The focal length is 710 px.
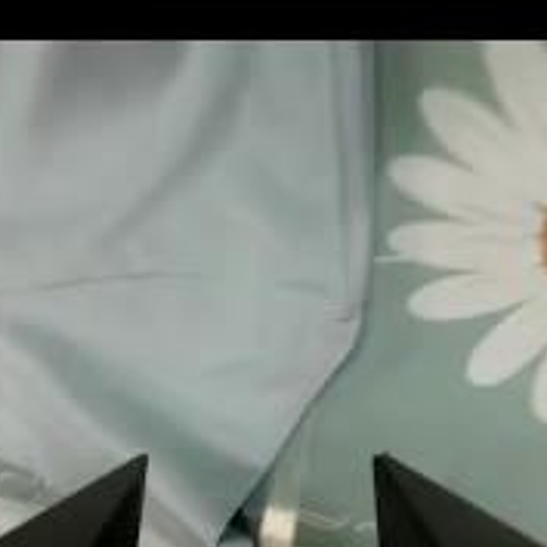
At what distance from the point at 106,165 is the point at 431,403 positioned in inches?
5.14

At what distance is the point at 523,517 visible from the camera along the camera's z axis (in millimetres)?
238

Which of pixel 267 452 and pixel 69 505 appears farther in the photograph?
pixel 267 452

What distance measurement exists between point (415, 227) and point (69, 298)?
133 millimetres

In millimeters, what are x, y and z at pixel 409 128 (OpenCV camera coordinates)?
(36, -38, 191)

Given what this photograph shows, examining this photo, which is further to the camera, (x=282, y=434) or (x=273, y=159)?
(x=282, y=434)

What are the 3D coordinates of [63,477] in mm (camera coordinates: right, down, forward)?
(-101, 98, 330)

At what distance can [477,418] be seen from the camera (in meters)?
0.225

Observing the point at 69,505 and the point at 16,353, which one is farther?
the point at 16,353

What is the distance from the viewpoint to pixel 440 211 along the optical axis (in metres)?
0.196

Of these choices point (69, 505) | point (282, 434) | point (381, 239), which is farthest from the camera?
point (282, 434)

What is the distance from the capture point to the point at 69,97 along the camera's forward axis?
230 millimetres

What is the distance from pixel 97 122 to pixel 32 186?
0.037 meters

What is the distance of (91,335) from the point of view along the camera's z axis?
27.0 centimetres

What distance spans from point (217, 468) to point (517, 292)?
0.471 ft

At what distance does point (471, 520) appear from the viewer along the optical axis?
0.145 m

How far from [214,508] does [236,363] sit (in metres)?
0.087

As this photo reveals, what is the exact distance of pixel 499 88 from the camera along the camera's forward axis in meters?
0.178

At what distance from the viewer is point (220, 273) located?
0.230m

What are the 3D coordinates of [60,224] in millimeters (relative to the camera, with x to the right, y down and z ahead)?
(-74, -17, 248)

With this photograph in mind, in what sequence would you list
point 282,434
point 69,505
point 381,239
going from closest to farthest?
point 69,505
point 381,239
point 282,434

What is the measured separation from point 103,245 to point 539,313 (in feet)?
0.463

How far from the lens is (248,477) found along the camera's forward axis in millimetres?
280
